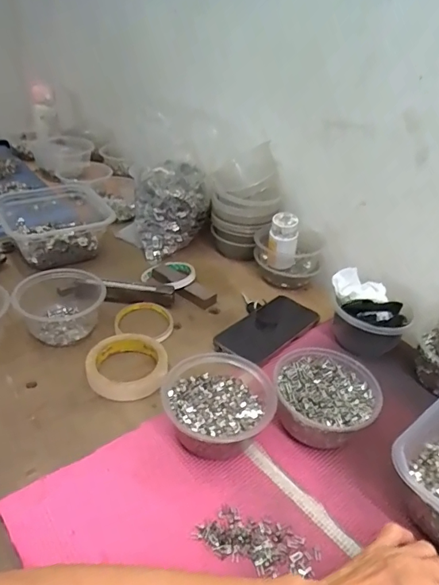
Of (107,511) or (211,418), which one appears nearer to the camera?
(107,511)

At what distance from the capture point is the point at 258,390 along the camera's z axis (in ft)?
1.638

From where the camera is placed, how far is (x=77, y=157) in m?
1.004

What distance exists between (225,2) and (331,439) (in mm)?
666

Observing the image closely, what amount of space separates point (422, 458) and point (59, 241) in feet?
1.888

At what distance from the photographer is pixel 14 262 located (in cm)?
75.2

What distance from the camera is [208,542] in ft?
1.296

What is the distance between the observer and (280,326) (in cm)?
77.9

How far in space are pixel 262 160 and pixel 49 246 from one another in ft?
1.216

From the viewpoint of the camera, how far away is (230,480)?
17.56 inches

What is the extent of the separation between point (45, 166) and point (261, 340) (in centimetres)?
64.5

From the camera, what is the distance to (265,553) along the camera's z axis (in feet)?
1.277

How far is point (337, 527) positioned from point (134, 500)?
190 millimetres

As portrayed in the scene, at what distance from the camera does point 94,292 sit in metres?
0.675

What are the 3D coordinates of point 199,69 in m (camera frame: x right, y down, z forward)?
(-0.036, -0.391, 0.795)

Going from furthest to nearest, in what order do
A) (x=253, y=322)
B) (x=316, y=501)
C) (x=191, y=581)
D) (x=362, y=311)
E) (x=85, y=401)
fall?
(x=253, y=322), (x=362, y=311), (x=85, y=401), (x=316, y=501), (x=191, y=581)

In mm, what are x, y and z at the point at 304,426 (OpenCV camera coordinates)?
(87, 136, 461)

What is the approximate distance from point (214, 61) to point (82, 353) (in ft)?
1.870

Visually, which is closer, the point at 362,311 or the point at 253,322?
the point at 362,311

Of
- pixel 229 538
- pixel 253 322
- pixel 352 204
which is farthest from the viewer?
pixel 253 322

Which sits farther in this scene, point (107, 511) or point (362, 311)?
point (362, 311)

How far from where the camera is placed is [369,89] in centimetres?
63.2

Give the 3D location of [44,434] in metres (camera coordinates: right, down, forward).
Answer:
(-0.189, 0.154, 0.489)
